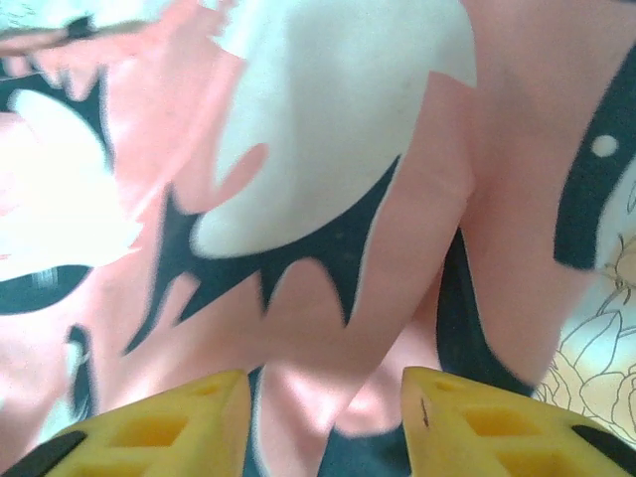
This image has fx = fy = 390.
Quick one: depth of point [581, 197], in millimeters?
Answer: 110 mm
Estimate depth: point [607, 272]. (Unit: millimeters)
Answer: 108 mm
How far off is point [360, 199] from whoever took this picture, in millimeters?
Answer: 126 mm
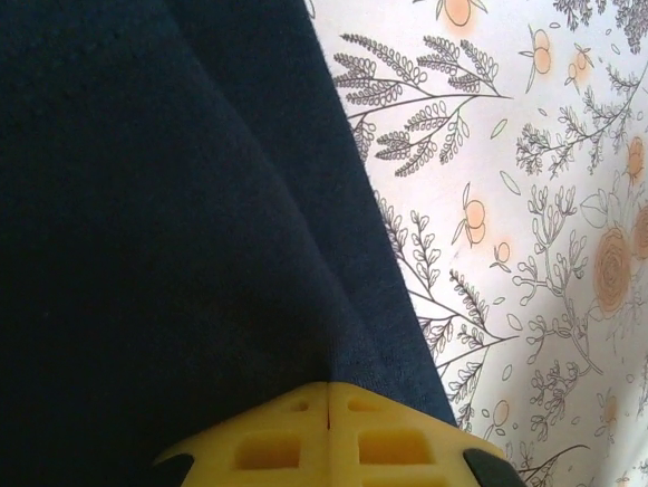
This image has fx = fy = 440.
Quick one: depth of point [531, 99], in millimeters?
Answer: 149 mm
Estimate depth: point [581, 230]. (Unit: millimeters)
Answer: 176 mm
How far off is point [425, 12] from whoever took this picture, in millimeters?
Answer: 116 mm
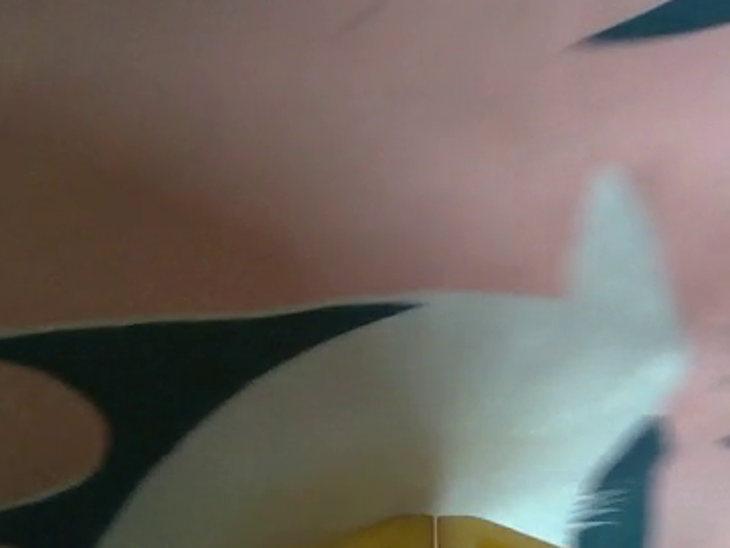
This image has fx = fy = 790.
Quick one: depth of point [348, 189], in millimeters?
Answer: 79 mm
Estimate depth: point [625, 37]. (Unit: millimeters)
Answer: 83 mm
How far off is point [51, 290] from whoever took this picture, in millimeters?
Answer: 74 mm
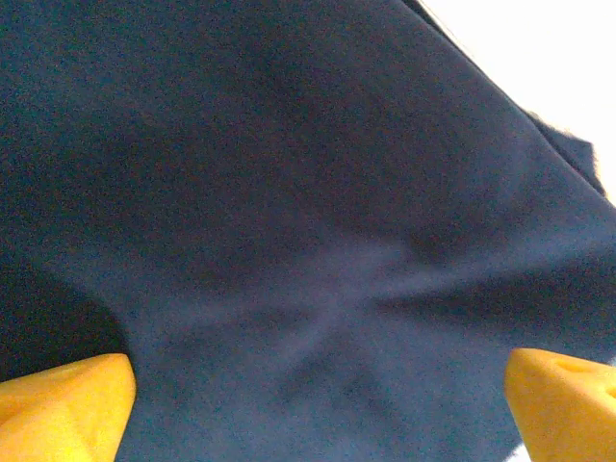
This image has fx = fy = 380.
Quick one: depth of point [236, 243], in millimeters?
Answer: 106 mm
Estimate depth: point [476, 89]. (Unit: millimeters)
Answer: 132 mm
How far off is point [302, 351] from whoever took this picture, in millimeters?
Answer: 116 mm
